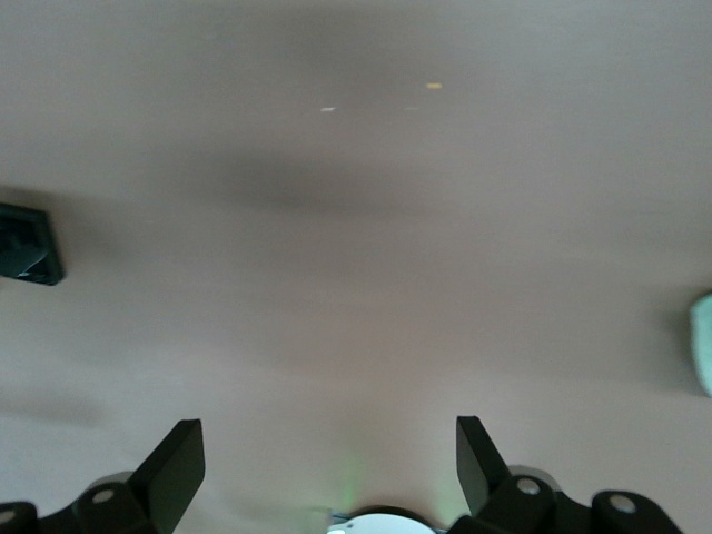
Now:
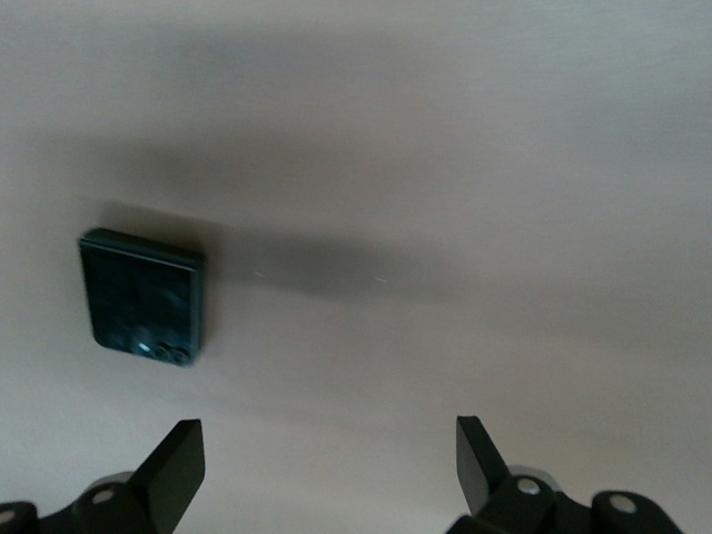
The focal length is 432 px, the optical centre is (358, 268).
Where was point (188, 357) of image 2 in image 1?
[54, 278]
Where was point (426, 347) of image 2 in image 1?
[192, 263]
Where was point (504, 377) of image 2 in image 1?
[243, 280]
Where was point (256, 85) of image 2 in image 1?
[44, 110]
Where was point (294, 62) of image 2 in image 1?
[60, 96]
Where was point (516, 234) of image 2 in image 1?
[211, 187]
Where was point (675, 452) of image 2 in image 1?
[364, 325]
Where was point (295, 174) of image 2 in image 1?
[82, 159]
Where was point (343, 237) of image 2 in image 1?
[121, 196]
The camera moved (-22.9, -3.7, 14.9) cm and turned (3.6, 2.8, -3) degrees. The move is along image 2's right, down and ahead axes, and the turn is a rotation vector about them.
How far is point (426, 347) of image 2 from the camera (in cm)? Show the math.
In image 1: (192, 263)
Lens distortion: small
Without the rotation = (192, 263) rotated by (-3.6, -2.8, 3) degrees = (167, 281)
Shift in x = 167 - 426 = -259 px
Pixels from centre = 167 - 358 = -191 px
Depth = (focal length * move right - pixels from centre * move ahead) / shift = (432 * (-22.9) - (-191) * 14.9) / (-259) = (-9892.8 - (-2845.9)) / (-259) = -7046.9 / (-259) = 27.2 cm
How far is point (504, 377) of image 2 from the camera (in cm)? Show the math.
In image 1: (243, 280)
Lens distortion: small
Without the rotation = (243, 280) rotated by (-3.6, -2.8, 3) degrees = (218, 301)
Shift in x = 218 - 504 = -286 px
Pixels from centre = 218 - 358 = -140 px
Depth = (focal length * move right - pixels from centre * move ahead) / shift = (432 * (-22.9) - (-140) * 14.9) / (-286) = (-9892.8 - (-2086)) / (-286) = -7806.8 / (-286) = 27.3 cm
